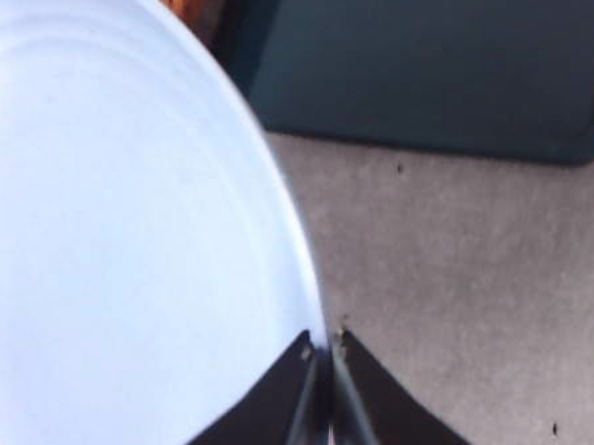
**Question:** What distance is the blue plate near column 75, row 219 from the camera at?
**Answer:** about 18.2 centimetres

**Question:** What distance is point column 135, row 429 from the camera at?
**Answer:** about 18.6 centimetres

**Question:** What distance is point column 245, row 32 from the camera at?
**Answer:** about 42.7 centimetres

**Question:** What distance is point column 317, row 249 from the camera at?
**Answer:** about 37.0 centimetres

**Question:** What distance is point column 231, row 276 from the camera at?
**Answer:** about 16.1 centimetres

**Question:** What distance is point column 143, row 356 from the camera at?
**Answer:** about 18.1 centimetres

